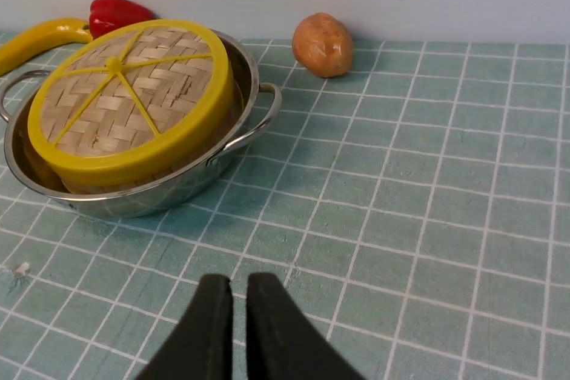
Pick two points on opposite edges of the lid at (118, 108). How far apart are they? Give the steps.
Physical size ≈ 21.4 cm
Opposite edges: (32, 143), (228, 65)
Size in pixels = √((228 - 32)² + (143 - 65)²) = 211 px
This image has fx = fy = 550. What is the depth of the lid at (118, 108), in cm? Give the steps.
Distance from the camera = focal length × physical size / size in pixels = 550 × 21.4 / 211 = 55.8 cm
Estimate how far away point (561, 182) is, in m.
0.477
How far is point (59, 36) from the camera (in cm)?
83.8
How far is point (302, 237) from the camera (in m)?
0.496
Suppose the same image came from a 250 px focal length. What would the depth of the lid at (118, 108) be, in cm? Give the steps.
Distance from the camera = focal length × physical size / size in pixels = 250 × 21.4 / 211 = 25.4 cm
